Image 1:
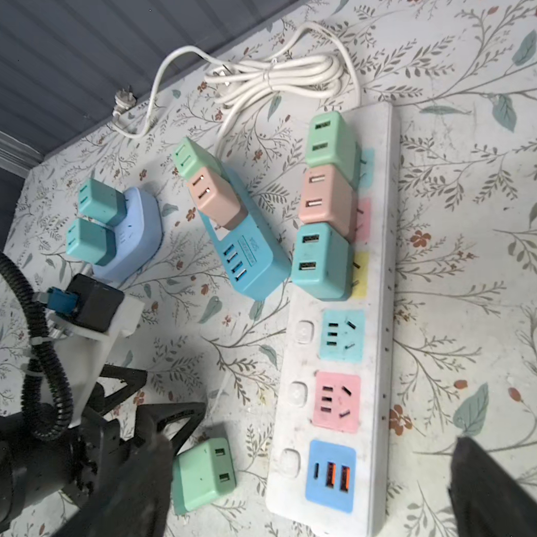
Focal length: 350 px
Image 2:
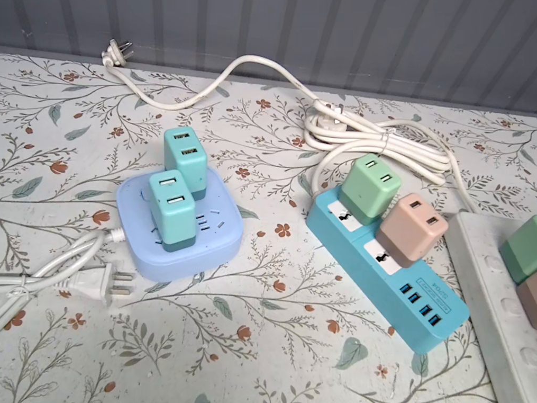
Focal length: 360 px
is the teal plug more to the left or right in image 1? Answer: Left
